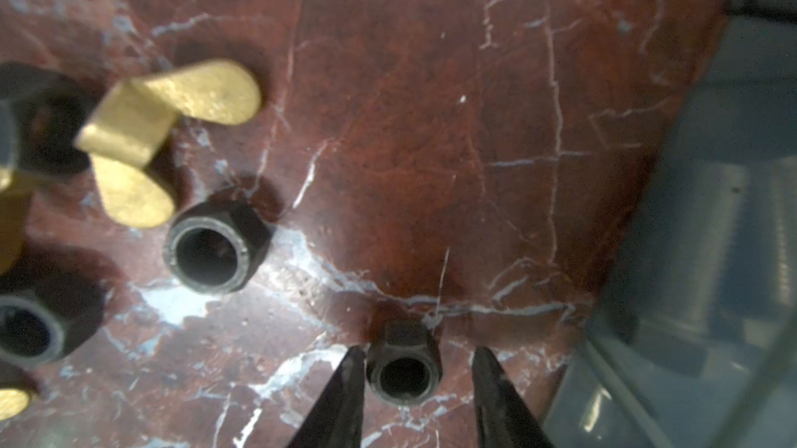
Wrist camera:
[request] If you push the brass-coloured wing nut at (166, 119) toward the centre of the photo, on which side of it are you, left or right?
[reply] left
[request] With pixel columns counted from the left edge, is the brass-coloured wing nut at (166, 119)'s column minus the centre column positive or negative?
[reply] negative
